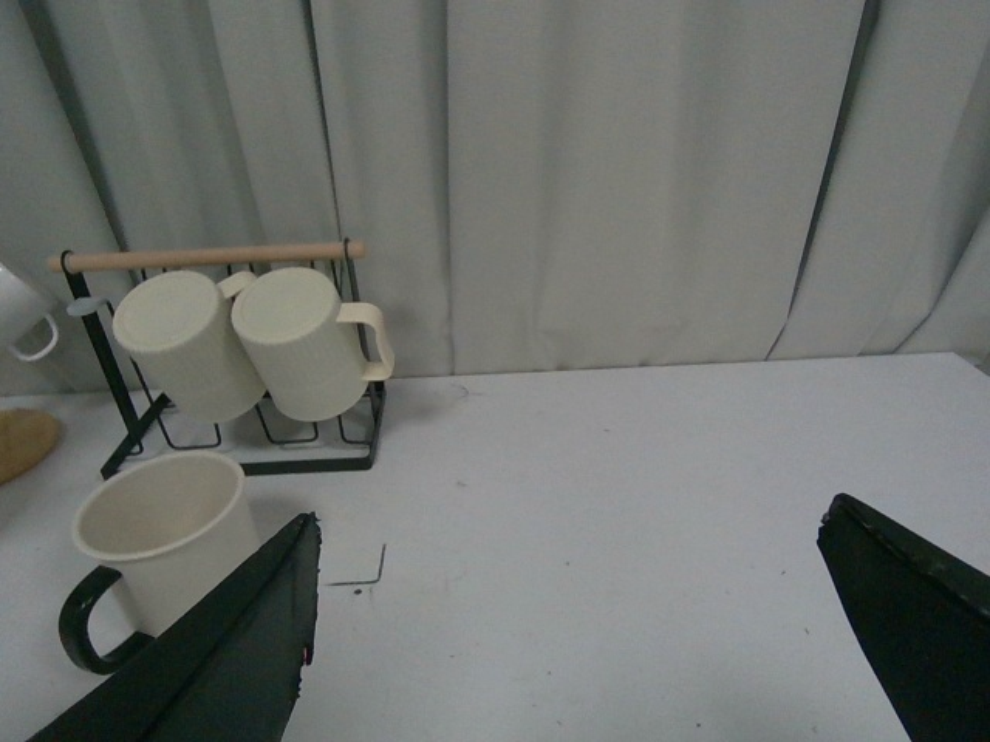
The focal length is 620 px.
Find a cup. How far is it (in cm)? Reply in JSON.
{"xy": [166, 529], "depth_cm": 41.0}
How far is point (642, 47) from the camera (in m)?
0.45
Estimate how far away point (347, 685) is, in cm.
35.1
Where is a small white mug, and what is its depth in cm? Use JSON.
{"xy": [174, 328], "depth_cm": 41.4}
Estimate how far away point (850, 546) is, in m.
0.09
